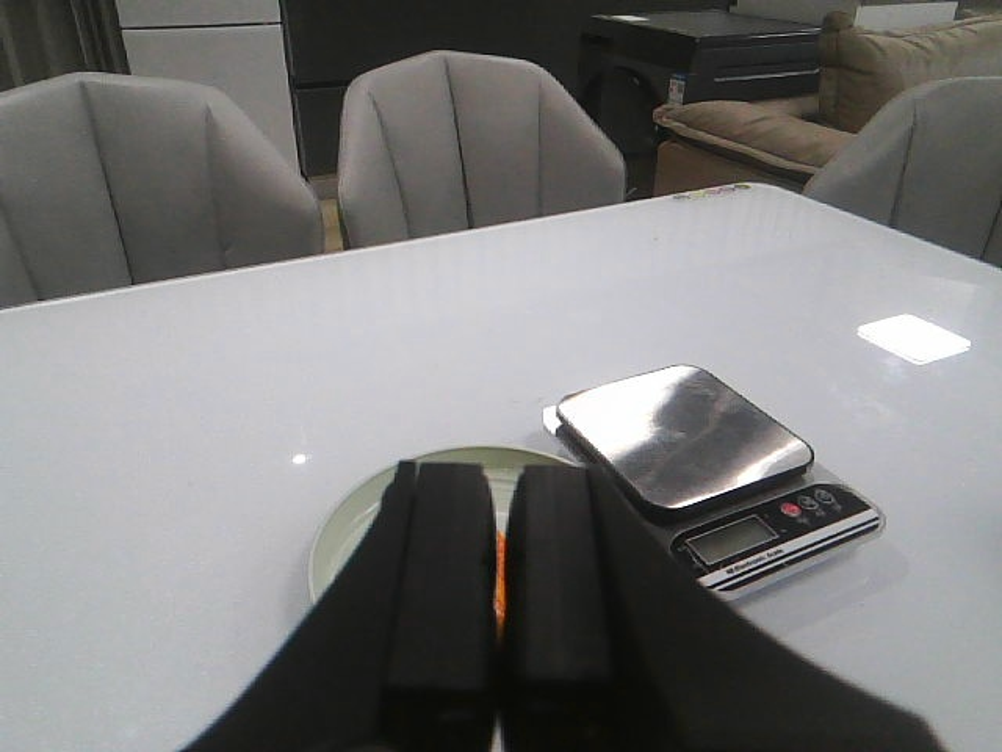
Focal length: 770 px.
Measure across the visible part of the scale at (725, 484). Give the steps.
Real size ~ 19.3 cm
Edges: (612, 382), (810, 566)
Size in pixels = sqrt((810 - 612)**2 + (566 - 382)**2) = 270 px
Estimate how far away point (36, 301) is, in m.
1.003
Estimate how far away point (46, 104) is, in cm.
100.8
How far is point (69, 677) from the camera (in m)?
0.408
